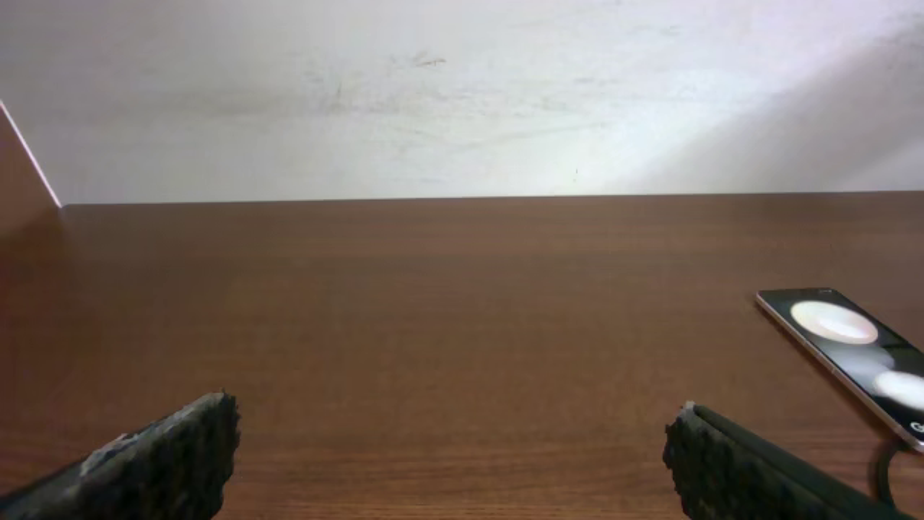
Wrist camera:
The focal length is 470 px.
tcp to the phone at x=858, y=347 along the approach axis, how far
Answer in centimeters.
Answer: 20.9 centimeters.
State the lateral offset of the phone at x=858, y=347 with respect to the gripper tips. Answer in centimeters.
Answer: Right 29.2 centimeters.
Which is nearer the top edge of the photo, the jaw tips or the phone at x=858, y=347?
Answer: The phone at x=858, y=347.
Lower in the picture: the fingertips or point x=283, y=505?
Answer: Point x=283, y=505.
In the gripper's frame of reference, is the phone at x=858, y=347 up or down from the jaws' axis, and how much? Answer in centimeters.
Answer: Down 13.6 centimeters.
